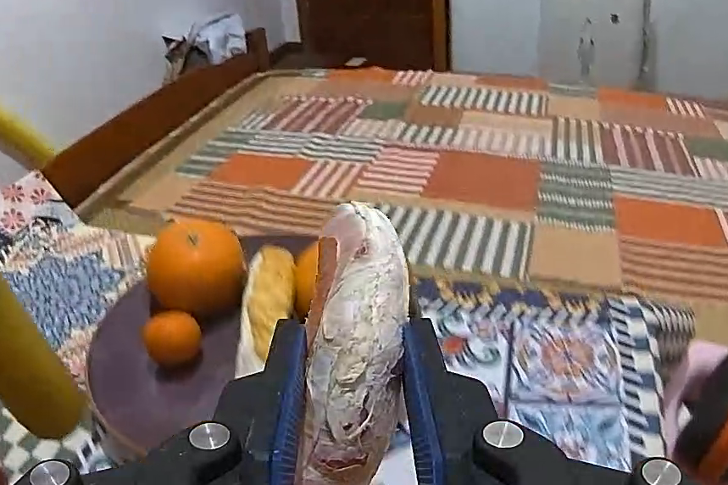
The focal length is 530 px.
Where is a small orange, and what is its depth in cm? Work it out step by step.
Location: (173, 337)
Edges: (165, 310), (181, 367)
Span in the image = √((181 - 165)² + (367 - 310)²) = 59 px
True span ≈ 3.3 cm
Distance from the camera = focal length · true span / span in the image = 530 · 3.3 / 59 = 29.6 cm
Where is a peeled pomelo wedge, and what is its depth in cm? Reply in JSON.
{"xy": [266, 305], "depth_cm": 25.1}
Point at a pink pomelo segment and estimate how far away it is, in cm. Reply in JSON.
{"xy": [355, 386], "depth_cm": 10.1}
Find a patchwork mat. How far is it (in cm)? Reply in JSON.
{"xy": [533, 165], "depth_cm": 85.5}
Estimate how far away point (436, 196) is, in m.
0.800
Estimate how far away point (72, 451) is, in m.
0.238
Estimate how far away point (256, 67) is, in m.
1.443
